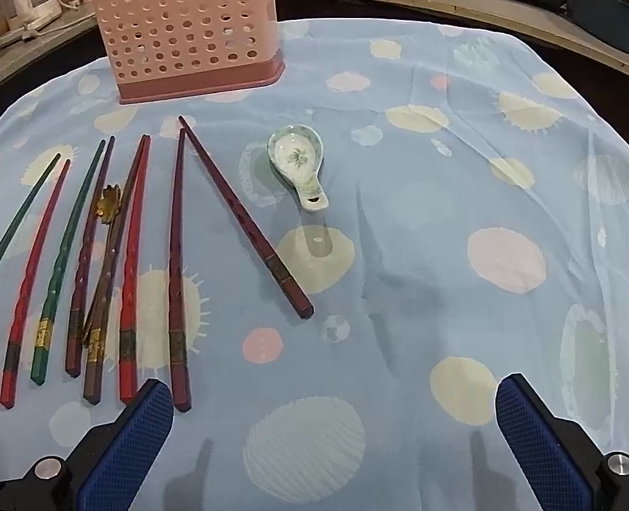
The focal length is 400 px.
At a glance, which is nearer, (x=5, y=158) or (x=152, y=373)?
(x=152, y=373)

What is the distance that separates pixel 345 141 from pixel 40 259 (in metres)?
0.238

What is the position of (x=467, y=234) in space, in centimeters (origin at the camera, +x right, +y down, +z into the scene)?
(8.7, -1.3, 21.6)

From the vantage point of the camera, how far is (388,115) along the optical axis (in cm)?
30.8

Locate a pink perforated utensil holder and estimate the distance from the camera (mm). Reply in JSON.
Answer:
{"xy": [185, 20], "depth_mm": 316}

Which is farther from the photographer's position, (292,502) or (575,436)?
(292,502)

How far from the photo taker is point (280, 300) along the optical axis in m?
0.200

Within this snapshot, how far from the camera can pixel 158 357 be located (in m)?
0.181

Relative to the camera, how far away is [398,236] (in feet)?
0.721

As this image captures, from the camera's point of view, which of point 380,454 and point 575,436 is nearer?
point 575,436

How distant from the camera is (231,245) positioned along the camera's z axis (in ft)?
0.746

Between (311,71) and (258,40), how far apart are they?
6.7cm

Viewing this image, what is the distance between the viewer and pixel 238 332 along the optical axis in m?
0.189

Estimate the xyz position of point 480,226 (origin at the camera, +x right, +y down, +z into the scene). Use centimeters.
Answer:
(9.6, -1.8, 21.9)

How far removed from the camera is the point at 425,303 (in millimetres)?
189

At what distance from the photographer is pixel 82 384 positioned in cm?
17.2

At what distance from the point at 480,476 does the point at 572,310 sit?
102 mm

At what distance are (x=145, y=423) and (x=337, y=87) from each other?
0.332 metres

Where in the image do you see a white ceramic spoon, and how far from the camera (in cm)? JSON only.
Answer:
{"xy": [298, 161], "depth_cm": 27.0}
